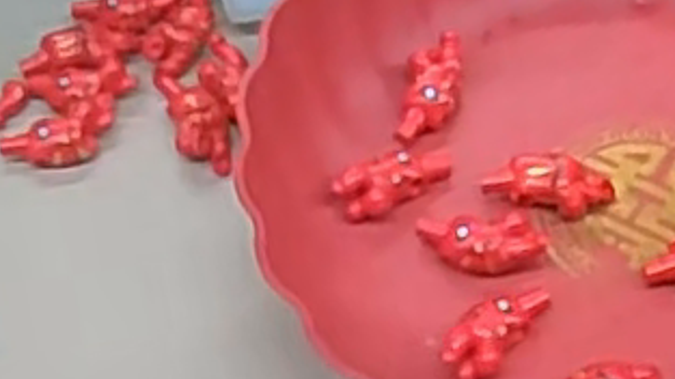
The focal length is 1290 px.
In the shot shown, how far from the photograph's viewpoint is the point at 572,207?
412 millimetres

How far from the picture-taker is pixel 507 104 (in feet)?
1.49

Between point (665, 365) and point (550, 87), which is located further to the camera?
point (550, 87)

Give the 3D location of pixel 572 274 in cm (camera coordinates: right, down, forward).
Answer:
(7.5, 2.7, 40.7)

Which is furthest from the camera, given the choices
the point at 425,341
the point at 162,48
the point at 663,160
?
the point at 162,48

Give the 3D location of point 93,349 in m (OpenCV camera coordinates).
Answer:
(-0.076, 0.050, 0.412)

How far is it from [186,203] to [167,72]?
0.06 metres

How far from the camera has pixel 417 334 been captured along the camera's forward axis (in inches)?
15.37

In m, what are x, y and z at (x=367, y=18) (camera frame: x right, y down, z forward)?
(0.011, -0.059, 0.452)

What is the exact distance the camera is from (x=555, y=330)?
0.40 m

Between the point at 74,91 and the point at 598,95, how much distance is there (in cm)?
18.5

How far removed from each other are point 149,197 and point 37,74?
0.07m

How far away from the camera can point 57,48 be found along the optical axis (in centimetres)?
47.9

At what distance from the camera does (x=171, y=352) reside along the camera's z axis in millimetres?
407

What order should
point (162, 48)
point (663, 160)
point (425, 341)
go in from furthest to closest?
point (162, 48), point (663, 160), point (425, 341)

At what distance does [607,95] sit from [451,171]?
2.58 inches

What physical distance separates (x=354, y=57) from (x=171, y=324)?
0.11 metres

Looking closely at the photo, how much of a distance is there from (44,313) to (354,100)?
12.5 centimetres

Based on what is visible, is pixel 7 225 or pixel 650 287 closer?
pixel 650 287

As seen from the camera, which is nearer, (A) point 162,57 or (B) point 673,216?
(B) point 673,216

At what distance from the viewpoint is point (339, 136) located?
44.2 cm

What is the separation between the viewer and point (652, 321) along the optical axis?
1.304 ft

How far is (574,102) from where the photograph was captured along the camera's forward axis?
0.45 m
